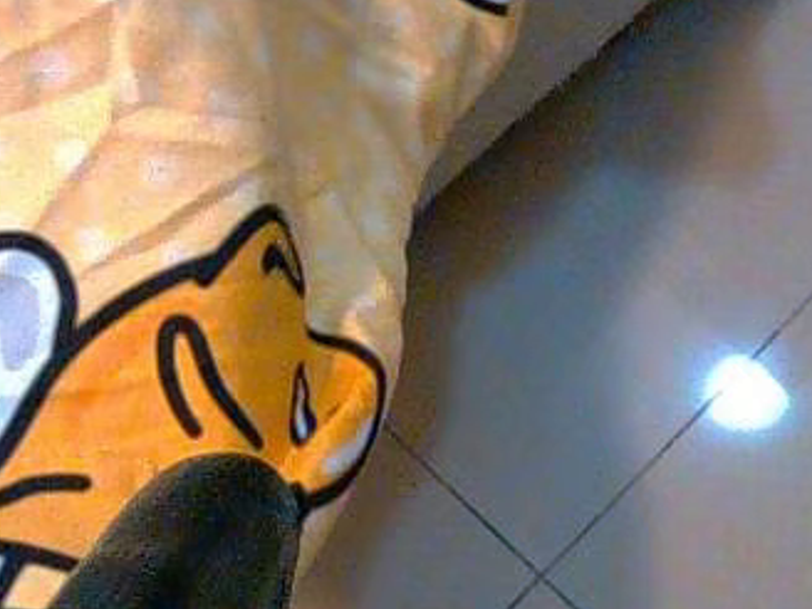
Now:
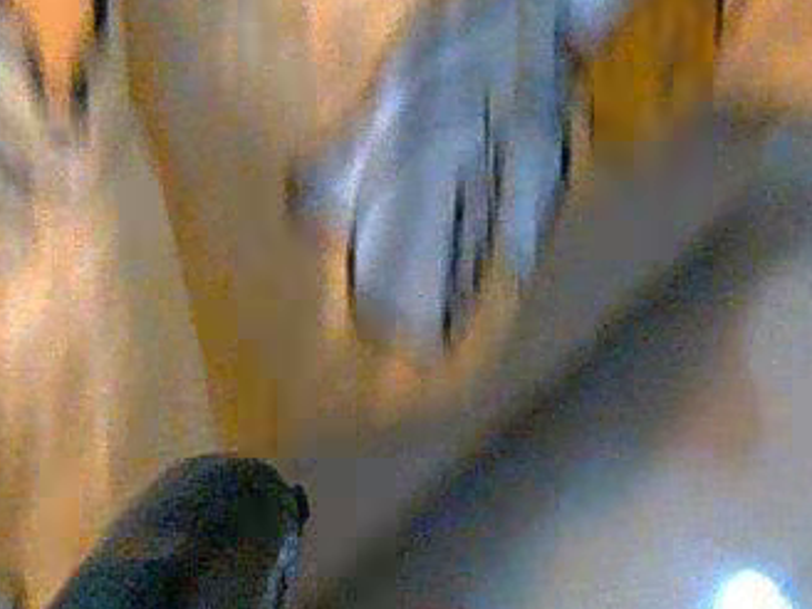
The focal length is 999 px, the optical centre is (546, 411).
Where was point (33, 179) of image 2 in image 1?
out of view
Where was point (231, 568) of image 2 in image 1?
on the gripper
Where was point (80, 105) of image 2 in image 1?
out of view
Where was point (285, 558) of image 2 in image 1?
on the gripper
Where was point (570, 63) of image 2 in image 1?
out of view
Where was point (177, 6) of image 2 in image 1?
out of view
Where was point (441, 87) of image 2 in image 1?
out of view
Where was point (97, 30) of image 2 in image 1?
out of view
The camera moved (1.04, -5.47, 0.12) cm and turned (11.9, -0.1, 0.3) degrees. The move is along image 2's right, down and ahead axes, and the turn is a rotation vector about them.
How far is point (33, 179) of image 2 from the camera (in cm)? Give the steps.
In image 1: out of view, so can't triangulate
Depth ≈ 33.5 cm
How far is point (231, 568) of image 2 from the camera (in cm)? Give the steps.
In image 1: it moves with the camera, so can't triangulate
Depth ≈ 8.1 cm
